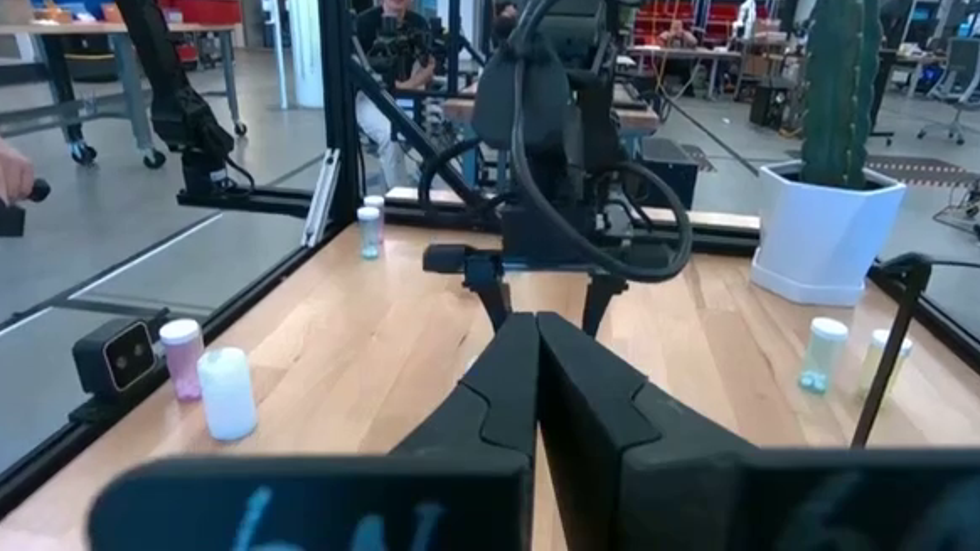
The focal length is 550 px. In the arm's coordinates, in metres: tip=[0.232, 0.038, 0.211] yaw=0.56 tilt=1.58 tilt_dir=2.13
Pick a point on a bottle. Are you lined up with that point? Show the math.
Bottle: pixel (179, 334)
Going straight down, the gripper lands: below the picture
Gap right in the picture ~ -0.240 m
Gap up in the picture ~ 0.271 m
Picture right, in the arm's axes = (cos(yaw), sin(yaw)) = (cos(0.56), sin(0.56)) = (0.847, 0.531)
Picture up, in the arm's axes = (-sin(yaw), cos(yaw)) = (-0.531, 0.847)
Move = gap right * picture right + gap up * picture up = -0.240 * (0.847, 0.531) + 0.271 * (-0.531, 0.847) = (-0.347, 0.102) m
Goal = tip + move = (0.232, 0.038) + (-0.347, 0.102) = (-0.115, 0.140) m
Length of the move = sqrt((-0.347)**2 + 0.102**2) = 0.362 m
Lined up (within 0.02 m)? 0.362 >= 0.02, so no
